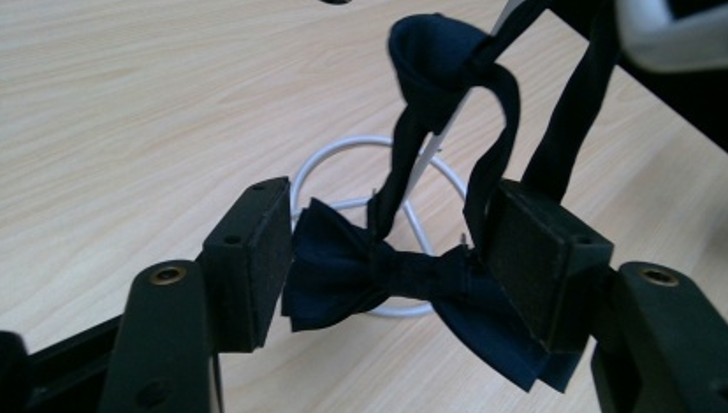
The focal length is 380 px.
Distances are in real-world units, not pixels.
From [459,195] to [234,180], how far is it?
0.533 ft

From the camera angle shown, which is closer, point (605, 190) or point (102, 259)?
point (102, 259)

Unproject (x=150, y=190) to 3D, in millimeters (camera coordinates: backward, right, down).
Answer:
(-234, -132, -10)

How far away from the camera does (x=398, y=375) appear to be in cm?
21.5

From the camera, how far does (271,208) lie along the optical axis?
90 mm

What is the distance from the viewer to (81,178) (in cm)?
22.7

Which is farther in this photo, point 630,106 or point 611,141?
point 630,106

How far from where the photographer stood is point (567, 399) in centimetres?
23.2

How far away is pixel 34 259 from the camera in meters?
0.200

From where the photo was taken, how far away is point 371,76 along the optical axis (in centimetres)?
33.4

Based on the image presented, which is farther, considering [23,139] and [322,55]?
[322,55]

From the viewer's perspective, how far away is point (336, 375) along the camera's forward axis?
0.208 m

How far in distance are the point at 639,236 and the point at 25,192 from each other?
43.5cm

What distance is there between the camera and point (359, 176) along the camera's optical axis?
0.908 ft

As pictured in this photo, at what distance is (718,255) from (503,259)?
0.355m

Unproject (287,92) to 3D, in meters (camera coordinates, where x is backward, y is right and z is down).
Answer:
(-0.301, -0.061, -0.091)

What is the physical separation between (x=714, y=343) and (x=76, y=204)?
0.274 meters
